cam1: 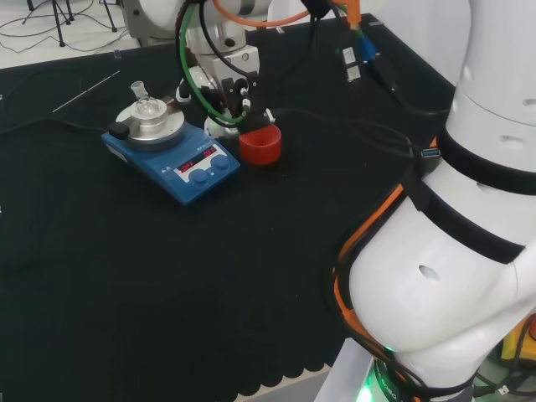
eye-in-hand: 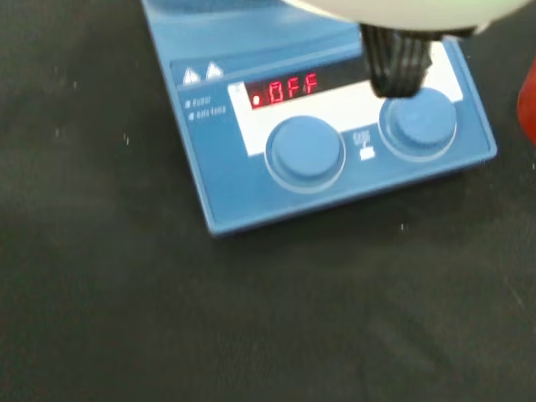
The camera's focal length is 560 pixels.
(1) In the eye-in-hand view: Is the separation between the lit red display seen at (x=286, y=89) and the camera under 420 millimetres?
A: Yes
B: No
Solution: A
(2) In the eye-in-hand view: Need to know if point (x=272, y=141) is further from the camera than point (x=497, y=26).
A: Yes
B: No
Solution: B
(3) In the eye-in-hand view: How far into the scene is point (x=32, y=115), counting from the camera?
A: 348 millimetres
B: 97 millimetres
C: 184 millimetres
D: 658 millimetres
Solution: A
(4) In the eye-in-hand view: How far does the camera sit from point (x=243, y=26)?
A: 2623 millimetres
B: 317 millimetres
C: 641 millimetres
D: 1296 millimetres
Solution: B
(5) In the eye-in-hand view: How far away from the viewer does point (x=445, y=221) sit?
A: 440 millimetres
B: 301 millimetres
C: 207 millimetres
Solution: B
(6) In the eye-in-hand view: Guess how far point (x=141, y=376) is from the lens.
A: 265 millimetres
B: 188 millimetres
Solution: A
